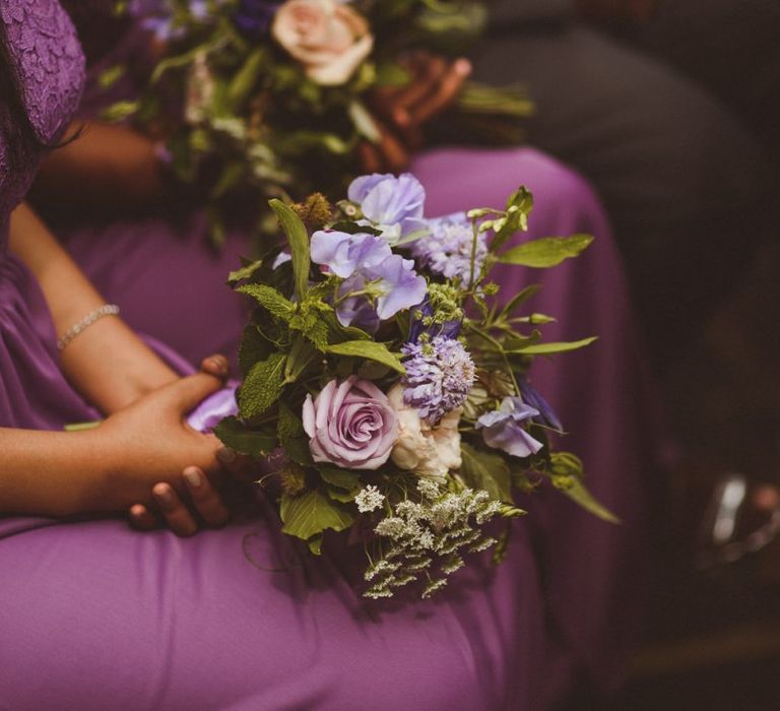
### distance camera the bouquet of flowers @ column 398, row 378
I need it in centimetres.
74.3

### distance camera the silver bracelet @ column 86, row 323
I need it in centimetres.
89.1

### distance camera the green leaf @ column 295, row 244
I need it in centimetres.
70.6

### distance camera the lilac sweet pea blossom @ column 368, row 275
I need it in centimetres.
70.9

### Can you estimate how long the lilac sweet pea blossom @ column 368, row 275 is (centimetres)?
6.9

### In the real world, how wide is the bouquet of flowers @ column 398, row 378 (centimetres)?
25.3

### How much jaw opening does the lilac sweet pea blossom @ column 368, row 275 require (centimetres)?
4.8

